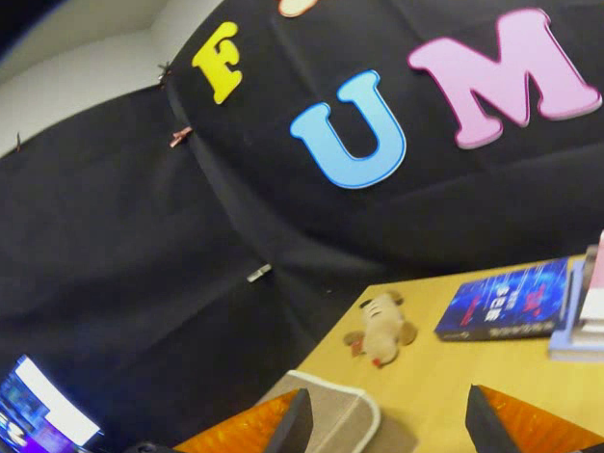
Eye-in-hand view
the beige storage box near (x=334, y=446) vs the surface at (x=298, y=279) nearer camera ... The beige storage box near (x=334, y=446)
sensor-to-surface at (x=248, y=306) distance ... 1262 mm
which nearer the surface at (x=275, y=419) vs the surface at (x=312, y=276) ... The surface at (x=275, y=419)
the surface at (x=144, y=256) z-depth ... 1126 mm
